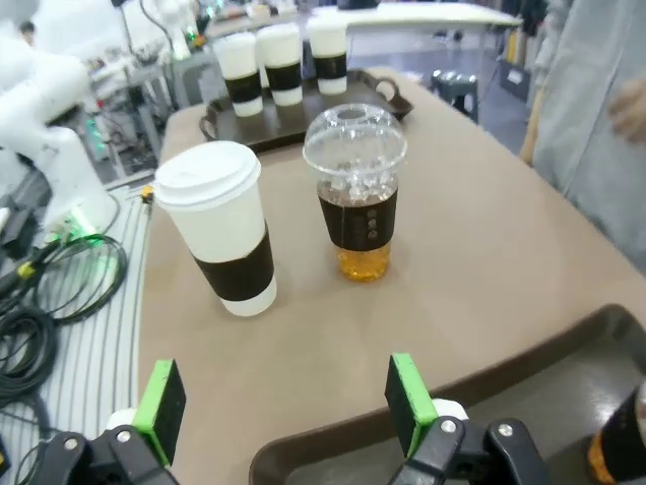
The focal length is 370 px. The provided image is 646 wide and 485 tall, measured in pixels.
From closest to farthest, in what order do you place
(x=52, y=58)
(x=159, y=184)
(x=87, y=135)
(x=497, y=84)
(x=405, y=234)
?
(x=159, y=184)
(x=405, y=234)
(x=52, y=58)
(x=87, y=135)
(x=497, y=84)

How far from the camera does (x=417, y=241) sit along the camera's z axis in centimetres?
42.9

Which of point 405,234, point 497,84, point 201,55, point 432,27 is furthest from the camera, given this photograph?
point 497,84

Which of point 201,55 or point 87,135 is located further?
point 87,135

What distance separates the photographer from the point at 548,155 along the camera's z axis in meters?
0.528

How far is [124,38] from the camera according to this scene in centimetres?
197.5

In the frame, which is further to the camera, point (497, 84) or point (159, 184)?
point (497, 84)

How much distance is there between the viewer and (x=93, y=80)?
5.905 ft

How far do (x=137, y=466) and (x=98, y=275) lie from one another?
71.6 centimetres

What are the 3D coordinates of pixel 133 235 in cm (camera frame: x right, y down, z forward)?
(-41.4, -1.8, 73.2)

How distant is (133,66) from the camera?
215.5 cm

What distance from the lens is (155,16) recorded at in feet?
6.086

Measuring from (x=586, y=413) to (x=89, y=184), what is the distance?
0.929 metres

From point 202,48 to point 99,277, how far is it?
2023mm

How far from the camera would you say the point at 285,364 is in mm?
328

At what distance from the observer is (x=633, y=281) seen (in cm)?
33.6

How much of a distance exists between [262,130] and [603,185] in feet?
1.983

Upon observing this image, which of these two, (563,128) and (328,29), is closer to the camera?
(563,128)

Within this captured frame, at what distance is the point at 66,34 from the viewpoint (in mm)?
1624

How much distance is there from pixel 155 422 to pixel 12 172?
3.858 m

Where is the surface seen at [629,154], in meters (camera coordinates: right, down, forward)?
(0.422, -0.126, 0.369)

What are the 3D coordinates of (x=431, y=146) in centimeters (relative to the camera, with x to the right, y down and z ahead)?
(18.2, -16.2, 58.8)

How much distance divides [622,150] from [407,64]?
3.898 metres
